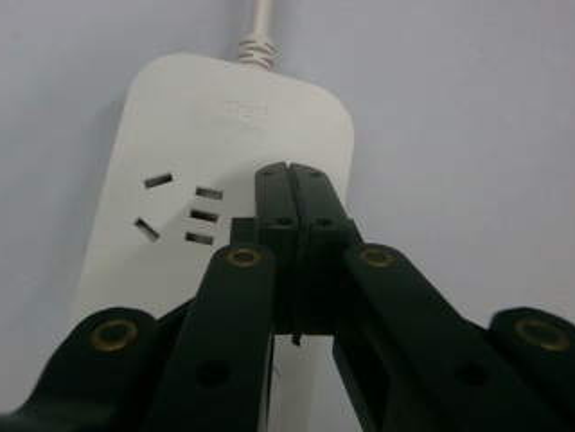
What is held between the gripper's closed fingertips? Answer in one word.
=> Nothing
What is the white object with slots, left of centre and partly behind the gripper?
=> It is a power strip.
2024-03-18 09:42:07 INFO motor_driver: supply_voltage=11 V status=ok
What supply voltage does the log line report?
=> The log line reports a supply voltage of 11 V.
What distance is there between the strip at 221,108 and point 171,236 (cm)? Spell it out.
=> four centimetres
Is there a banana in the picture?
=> No, there isn't.
